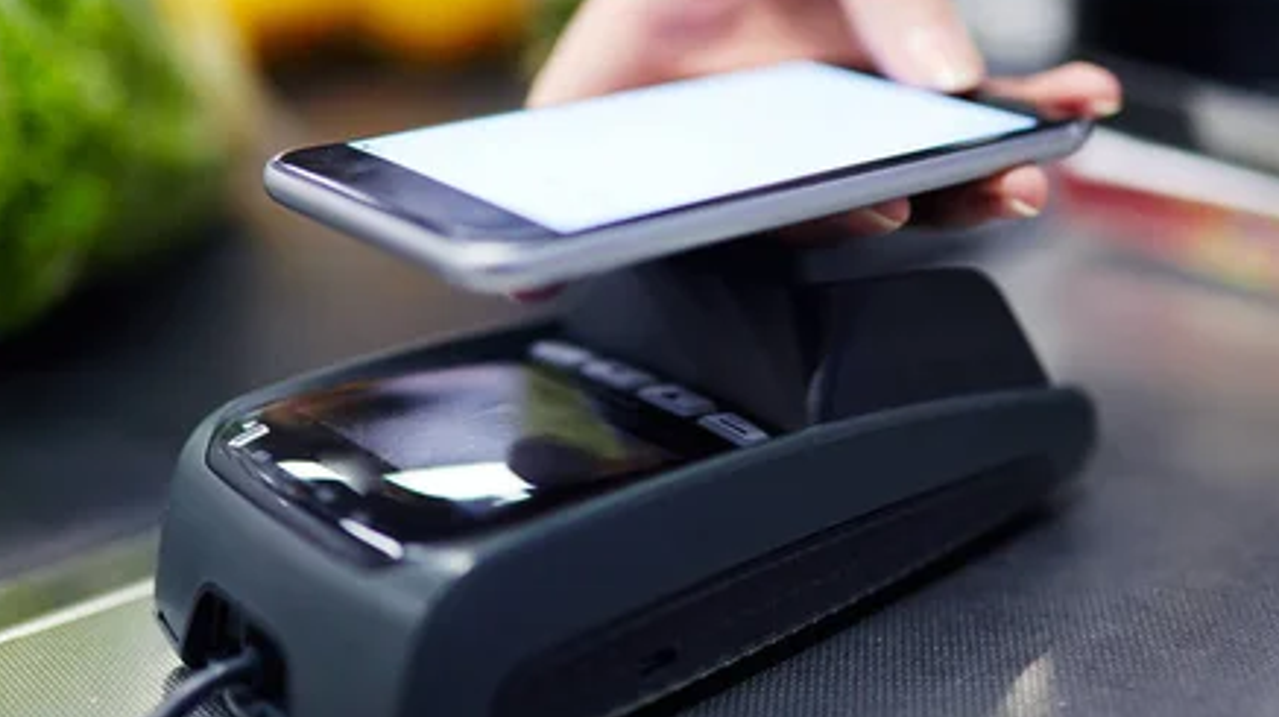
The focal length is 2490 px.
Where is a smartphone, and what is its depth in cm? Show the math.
Location: (654, 168)
Endpoints: (273, 197), (1081, 121)
Span in pixels = sqrt((1081 - 273)**2 + (197 - 121)**2) = 812 px
Actual span ~ 12.9 cm
Distance from the camera = focal length * actual span / span in pixels = 2490 * 12.9 / 812 = 39.6 cm
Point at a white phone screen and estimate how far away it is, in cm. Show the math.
Location: (686, 144)
Endpoints: (352, 144), (1031, 121)
Span in pixels = sqrt((1031 - 352)**2 + (144 - 121)**2) = 679 px
Actual span ~ 11.3 cm
Distance from the camera = focal length * actual span / span in pixels = 2490 * 11.3 / 679 = 41.4 cm
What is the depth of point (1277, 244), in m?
0.538
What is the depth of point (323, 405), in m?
0.397
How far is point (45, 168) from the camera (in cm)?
49.6
